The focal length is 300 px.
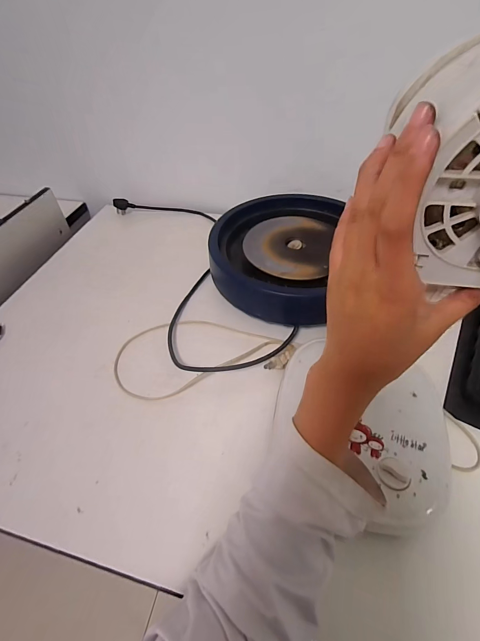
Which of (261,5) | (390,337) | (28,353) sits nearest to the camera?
(390,337)

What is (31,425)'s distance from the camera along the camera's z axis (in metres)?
0.40

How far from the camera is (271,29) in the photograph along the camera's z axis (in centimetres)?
70.3

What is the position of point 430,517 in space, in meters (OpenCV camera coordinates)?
(0.179, 0.187, 0.292)

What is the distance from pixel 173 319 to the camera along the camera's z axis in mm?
503

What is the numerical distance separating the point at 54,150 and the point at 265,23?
60.7 cm

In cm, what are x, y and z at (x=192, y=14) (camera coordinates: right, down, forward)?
(-11.8, -73.2, 74.1)

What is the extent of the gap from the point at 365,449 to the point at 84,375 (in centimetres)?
39.2

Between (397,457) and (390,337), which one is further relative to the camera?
(397,457)

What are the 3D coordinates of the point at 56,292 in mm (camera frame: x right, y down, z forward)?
(-341, -49, 544)

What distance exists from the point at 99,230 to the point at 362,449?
0.66 metres

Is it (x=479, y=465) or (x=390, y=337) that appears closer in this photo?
(x=390, y=337)

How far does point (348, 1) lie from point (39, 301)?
0.78 meters

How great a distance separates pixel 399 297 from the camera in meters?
0.18

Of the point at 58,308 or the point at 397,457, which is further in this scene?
the point at 58,308

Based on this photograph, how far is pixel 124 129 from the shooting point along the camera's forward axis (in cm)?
84.9

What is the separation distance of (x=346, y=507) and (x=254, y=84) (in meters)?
0.91

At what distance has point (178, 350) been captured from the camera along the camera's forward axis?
473 millimetres

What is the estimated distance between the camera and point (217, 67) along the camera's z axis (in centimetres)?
76.8

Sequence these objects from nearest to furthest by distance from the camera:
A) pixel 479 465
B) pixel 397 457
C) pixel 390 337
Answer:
pixel 390 337
pixel 397 457
pixel 479 465

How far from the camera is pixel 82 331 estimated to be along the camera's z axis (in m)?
0.52

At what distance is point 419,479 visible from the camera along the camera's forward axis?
30.8cm

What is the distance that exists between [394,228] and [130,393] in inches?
15.08
